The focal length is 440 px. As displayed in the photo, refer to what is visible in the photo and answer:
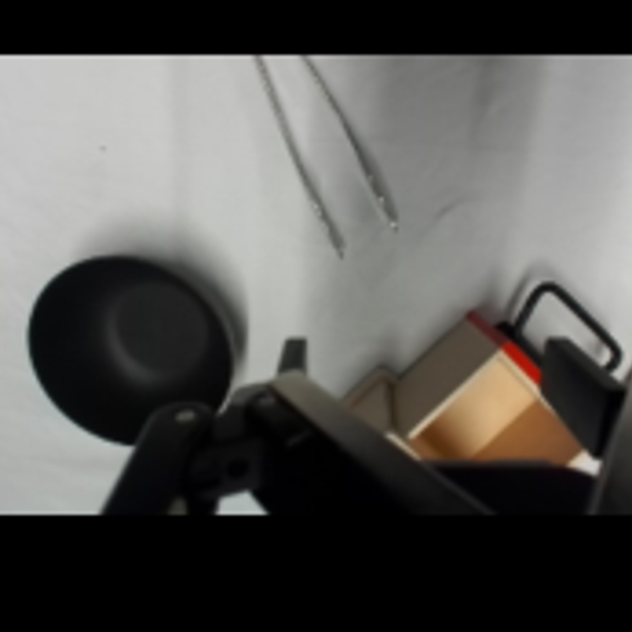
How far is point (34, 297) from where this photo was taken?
1.485 feet

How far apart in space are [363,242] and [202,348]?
0.623 ft

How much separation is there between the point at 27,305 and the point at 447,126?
0.436 metres

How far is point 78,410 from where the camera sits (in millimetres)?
440

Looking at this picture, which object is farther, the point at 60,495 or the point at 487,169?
the point at 60,495

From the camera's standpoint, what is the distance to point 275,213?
398 millimetres

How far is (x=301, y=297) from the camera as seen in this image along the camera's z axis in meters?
0.422

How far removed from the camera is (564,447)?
36.7 cm

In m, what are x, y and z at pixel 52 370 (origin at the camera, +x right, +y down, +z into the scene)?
(-0.244, 0.050, 0.426)

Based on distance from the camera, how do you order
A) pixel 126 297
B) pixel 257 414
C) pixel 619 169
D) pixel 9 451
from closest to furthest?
1. pixel 257 414
2. pixel 619 169
3. pixel 126 297
4. pixel 9 451

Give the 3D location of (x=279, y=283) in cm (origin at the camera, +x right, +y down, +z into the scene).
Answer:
(-3.4, -3.2, 42.0)

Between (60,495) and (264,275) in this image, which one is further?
(60,495)

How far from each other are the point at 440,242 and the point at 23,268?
0.400m

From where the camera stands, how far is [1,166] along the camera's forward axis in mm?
411

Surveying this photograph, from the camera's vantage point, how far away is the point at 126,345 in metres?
0.454

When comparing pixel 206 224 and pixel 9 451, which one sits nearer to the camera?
pixel 206 224

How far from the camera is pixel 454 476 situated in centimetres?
8.6

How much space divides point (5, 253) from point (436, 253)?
0.412 metres

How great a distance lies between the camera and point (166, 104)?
0.377 metres

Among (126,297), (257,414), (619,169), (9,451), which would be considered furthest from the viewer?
(9,451)

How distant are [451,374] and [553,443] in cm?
11.6

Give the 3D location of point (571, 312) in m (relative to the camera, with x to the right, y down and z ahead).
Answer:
(0.232, -0.003, 0.391)

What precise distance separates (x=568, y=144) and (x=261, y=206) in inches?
10.54
